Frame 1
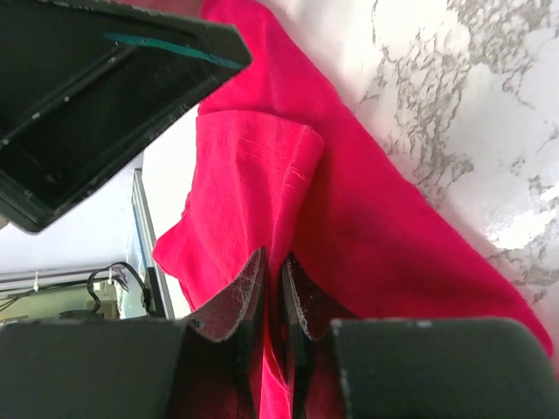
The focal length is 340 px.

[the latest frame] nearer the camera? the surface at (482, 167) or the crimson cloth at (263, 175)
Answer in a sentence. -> The surface at (482, 167) is closest.
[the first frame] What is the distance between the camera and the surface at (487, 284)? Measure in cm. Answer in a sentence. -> I'd estimate 9.2 centimetres.
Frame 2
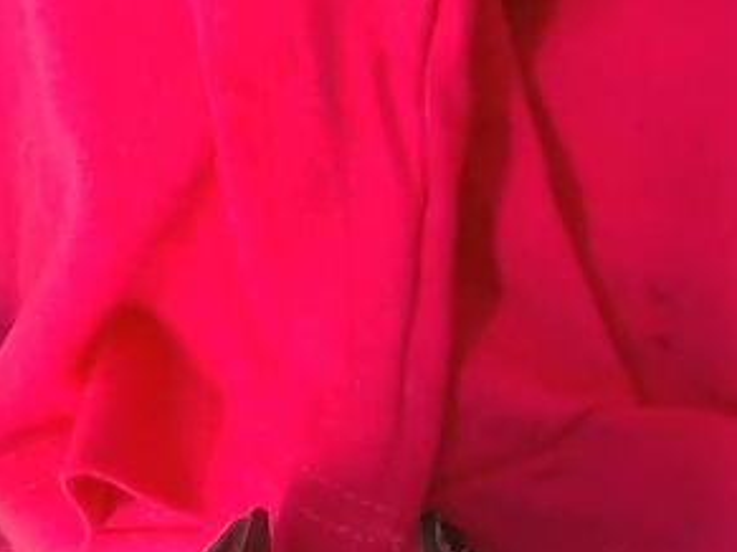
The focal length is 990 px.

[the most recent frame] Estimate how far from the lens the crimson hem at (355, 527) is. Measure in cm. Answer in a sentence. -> It's 13.9 centimetres away.
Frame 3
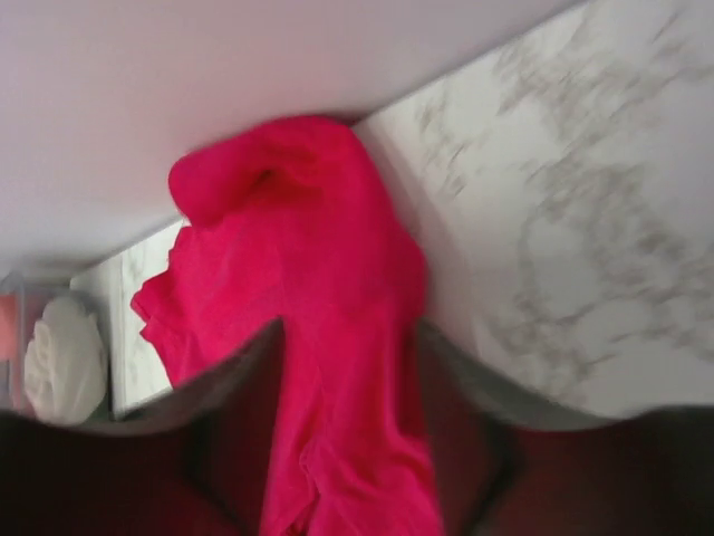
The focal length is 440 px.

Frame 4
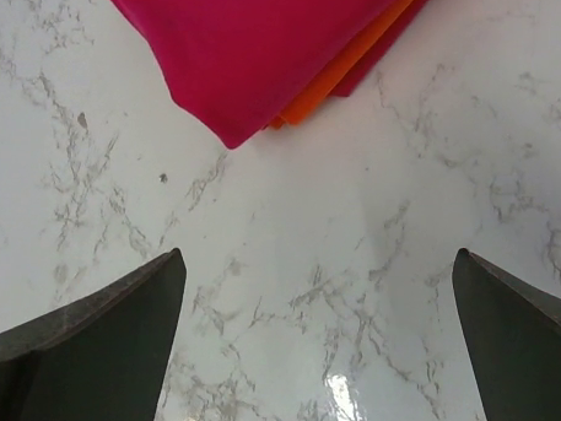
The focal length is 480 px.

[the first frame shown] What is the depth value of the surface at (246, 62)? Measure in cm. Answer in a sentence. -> I'd say 11.4 centimetres.
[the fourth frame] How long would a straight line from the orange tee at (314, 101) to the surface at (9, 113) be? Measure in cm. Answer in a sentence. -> It comes to 28.2 centimetres.
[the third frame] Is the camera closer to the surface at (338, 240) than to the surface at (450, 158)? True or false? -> false
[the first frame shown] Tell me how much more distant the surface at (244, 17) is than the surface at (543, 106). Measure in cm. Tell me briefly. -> 10.3 centimetres behind.
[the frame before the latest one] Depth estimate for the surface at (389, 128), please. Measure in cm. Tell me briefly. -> 19.0 centimetres.
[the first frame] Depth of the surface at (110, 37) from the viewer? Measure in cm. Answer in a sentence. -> It's roughly 9.7 centimetres from the lens.
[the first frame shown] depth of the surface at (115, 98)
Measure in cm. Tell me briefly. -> 10.2 centimetres.
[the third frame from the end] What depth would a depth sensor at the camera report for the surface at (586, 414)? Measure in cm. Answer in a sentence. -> It's roughly 12.0 centimetres from the lens.
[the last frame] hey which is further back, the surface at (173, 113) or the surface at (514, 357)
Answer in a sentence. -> The surface at (173, 113) is the farther one.
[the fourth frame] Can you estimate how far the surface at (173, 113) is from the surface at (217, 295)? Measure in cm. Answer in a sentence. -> It comes to 11.9 centimetres.
